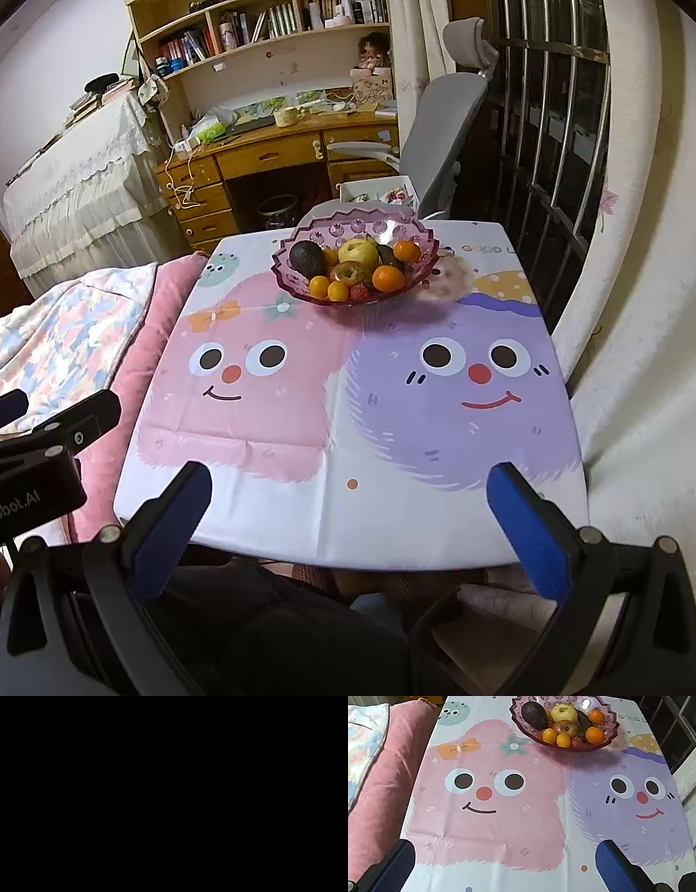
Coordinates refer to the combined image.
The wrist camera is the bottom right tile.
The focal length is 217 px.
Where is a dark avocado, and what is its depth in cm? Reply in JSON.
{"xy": [534, 715], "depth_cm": 48.3}
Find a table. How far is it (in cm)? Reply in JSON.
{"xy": [490, 869], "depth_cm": 36.7}
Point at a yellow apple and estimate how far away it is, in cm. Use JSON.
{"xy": [564, 713], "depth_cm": 50.7}
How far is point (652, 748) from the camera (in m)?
0.514
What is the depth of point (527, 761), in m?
0.501
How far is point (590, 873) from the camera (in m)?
0.350
